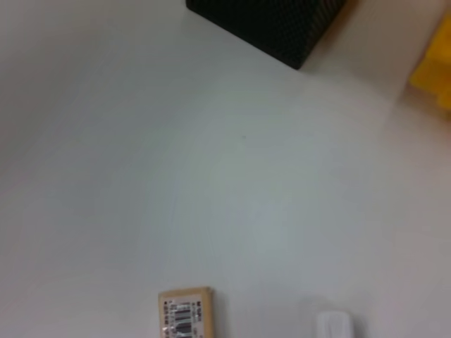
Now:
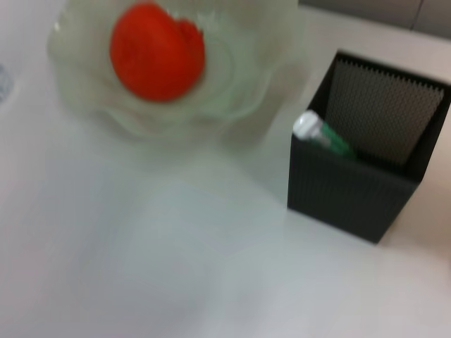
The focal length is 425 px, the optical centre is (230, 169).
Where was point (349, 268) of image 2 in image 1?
[254, 94]
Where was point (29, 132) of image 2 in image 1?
out of view
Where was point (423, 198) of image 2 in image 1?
[379, 12]
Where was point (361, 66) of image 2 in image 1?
out of view
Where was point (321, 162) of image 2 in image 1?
out of view
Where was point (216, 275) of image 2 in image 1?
[67, 84]
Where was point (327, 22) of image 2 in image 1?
out of view
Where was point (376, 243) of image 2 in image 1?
[298, 62]
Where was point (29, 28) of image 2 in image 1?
out of view
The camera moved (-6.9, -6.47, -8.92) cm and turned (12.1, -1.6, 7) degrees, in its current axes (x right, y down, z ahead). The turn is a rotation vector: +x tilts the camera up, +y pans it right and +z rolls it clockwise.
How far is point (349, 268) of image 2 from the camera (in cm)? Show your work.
Match in image 1: (254, 94)
Lens distortion: small
With the camera's turn undone = (254, 94) rotated by (-12.1, 1.6, -7) degrees = (262, 181)
Parallax in x = 262 - 349 = -87 px
Pixels from centre = 262 - 230 = 32 px
Depth = (focal length · move right - pixels from centre · move ahead) / parallax = (425 · (-6.9) - 32 · (-8.92)) / (-87) = (-2932.5 - (-285.44)) / (-87) = -2647.06 / (-87) = 30.4 cm
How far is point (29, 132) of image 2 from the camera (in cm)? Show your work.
Match in image 1: out of view, so can't triangulate
Estimated depth ≈ 39.3 cm
